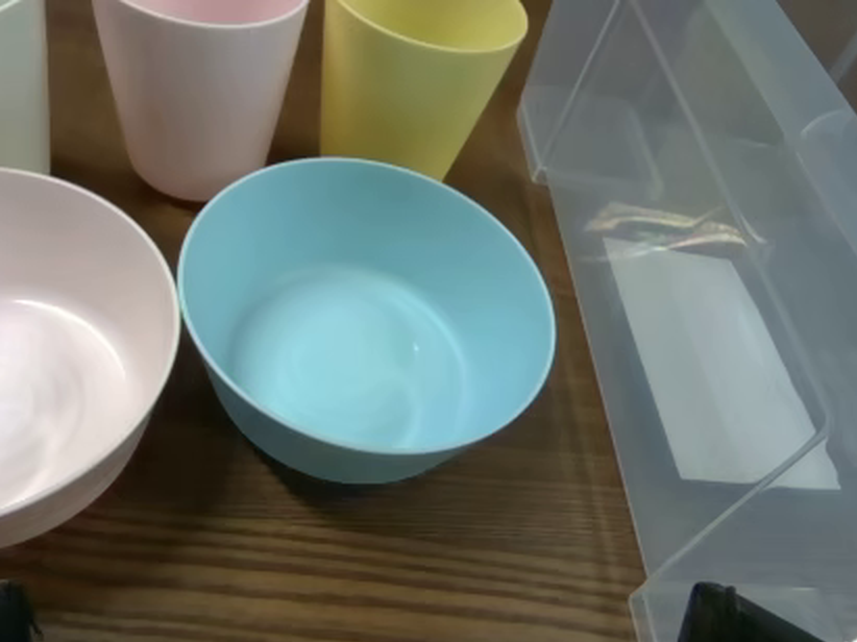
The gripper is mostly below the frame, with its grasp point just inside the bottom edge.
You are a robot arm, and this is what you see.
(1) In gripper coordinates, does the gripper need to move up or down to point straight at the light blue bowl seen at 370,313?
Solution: Shift down.
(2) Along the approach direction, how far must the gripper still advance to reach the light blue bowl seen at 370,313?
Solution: About 17.8cm, forward only.
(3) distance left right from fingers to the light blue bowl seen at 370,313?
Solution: Looks like 0.4cm to the right.
